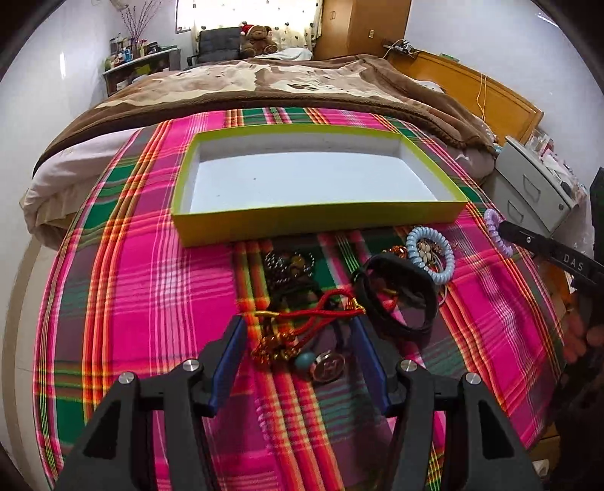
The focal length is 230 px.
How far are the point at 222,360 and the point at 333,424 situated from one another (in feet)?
0.25

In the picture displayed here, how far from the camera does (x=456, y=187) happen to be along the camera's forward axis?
0.21 metres

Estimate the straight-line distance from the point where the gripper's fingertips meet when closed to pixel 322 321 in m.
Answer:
0.01

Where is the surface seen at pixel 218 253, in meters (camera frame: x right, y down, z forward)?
(-0.059, -0.005, 0.164)

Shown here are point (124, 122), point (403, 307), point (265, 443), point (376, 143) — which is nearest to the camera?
point (265, 443)

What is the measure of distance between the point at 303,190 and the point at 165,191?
0.14 m

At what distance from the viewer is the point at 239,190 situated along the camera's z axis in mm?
207

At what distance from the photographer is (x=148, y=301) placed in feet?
0.44

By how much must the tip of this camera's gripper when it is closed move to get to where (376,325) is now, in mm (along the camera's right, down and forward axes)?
(48, 5, 2)

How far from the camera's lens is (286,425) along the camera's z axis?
102 mm

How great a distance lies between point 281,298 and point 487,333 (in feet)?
0.57

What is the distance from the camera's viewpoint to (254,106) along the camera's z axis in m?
0.45

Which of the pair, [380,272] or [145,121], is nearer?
[380,272]

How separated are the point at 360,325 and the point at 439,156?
0.38 metres

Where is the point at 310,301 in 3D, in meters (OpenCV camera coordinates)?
(0.008, 0.027, 0.151)

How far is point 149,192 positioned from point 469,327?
32.5cm

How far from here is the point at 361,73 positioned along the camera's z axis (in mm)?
1151

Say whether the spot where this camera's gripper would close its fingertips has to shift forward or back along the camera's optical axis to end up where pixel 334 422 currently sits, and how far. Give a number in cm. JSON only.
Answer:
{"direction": "back", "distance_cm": 2.5}

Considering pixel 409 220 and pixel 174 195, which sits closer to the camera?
pixel 174 195

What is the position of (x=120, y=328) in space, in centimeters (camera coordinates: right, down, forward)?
(-12.1, 4.7, 11.9)

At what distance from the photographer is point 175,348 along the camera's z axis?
4.76 inches

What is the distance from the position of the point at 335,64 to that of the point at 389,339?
192.2cm

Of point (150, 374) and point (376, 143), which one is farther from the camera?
point (376, 143)

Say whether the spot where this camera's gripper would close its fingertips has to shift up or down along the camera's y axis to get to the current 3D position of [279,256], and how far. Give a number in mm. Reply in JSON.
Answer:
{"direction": "up", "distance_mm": 37}

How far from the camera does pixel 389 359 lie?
80 millimetres

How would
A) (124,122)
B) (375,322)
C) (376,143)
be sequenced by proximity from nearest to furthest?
(375,322), (376,143), (124,122)

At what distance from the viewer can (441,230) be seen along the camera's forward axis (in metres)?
0.21
